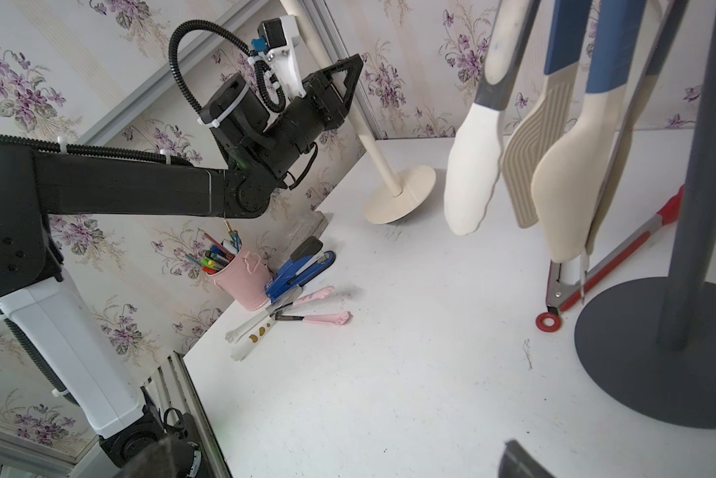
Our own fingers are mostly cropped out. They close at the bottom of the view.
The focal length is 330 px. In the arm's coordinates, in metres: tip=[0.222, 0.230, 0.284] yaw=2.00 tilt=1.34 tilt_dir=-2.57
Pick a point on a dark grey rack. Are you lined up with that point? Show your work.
Dark grey rack: pixel (686, 351)
Where the gripper would land, going straight down: below the picture
Gap right in the picture ≈ 0.197 m
Gap up in the picture ≈ 0.137 m
Picture right, in the arm's axes = (cos(yaw), sin(yaw)) = (cos(2.00), sin(2.00)) = (-0.416, 0.909)
Picture up, in the arm's axes = (-sin(yaw), cos(yaw)) = (-0.909, -0.416)
Move = gap right * picture right + gap up * picture up = 0.197 * (-0.416, 0.909) + 0.137 * (-0.909, -0.416) = (-0.206, 0.122) m
New position = tip + move = (0.222, 0.230) + (-0.206, 0.122) = (0.016, 0.352) m
Length of the move = sqrt((-0.206)^2 + 0.122^2) = 0.239 m
Lined up (within 0.02 m)? 0.239 >= 0.02, so no
